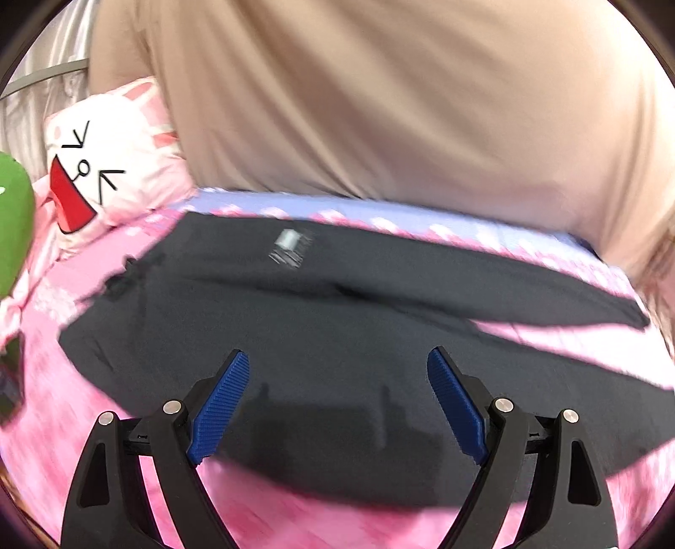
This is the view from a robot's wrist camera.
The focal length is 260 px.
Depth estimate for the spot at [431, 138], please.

0.347 m

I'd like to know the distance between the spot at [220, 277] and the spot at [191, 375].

0.122 m

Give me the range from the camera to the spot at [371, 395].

0.186 m

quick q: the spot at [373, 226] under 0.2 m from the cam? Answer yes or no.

no

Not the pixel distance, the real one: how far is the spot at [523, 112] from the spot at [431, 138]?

0.169 m

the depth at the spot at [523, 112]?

0.263 m

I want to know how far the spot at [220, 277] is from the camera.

0.270 m

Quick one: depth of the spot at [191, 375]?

0.180 m

